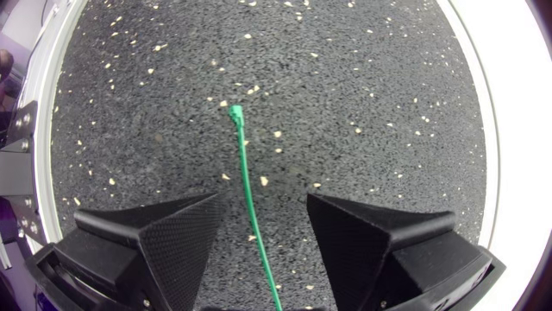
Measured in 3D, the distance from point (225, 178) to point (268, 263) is 7 cm.
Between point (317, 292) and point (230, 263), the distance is 8 cm.
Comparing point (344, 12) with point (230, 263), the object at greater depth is point (344, 12).
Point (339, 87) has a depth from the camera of 14 cm.
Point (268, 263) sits 13 cm from the camera.
